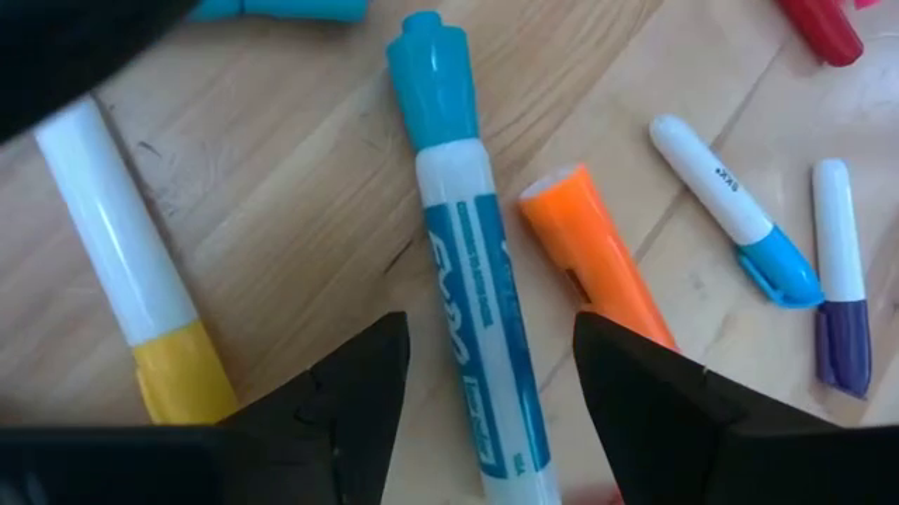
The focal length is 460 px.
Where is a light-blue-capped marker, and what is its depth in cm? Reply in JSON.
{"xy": [471, 293], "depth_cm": 9.5}
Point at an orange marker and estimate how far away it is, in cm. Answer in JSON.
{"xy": [590, 260], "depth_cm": 11.0}
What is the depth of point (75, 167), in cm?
7.5
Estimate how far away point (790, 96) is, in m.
0.153
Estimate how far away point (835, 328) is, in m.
0.159
